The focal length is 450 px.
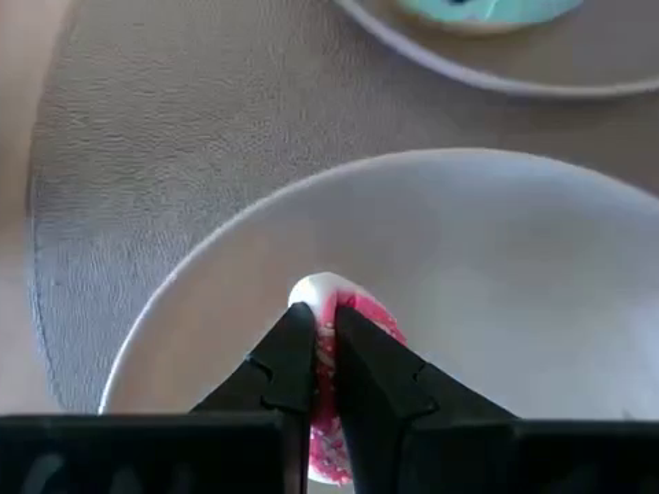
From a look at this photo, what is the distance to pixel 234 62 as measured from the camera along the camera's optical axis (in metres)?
0.144

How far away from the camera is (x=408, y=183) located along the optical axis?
127mm

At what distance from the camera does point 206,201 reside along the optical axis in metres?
0.148

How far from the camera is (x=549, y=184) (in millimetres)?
123

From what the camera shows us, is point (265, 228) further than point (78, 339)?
No

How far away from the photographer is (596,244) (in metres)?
0.133

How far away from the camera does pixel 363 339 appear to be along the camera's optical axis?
0.086 metres

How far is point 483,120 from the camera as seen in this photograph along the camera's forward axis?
144mm

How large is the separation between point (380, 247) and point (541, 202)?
4.5 centimetres

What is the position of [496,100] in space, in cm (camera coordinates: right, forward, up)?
(5.1, 14.3, 4.5)

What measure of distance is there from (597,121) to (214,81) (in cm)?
12.1

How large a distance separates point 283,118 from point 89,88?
0.068 meters

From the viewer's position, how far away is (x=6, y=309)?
0.507 ft

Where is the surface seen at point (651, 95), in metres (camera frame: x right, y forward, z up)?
(0.097, 0.142, 0.046)

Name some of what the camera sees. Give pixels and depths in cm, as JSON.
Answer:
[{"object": "pink mini donut", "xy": [326, 360], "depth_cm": 9.4}]

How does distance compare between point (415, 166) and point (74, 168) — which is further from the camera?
point (74, 168)

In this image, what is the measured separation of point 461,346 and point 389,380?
0.083m
